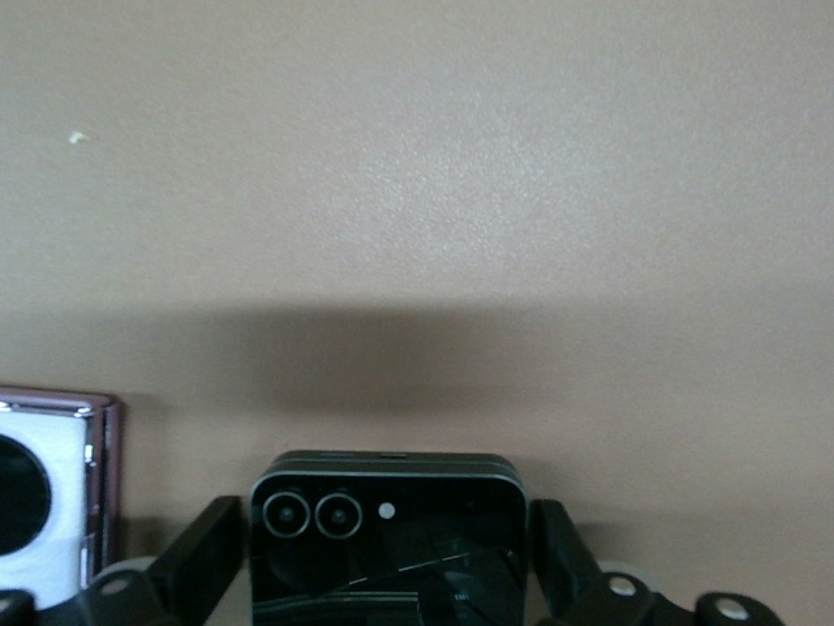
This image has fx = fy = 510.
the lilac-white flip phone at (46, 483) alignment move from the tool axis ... left by 0.083 m, up by 0.025 m
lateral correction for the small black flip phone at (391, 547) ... right by 0.003 m
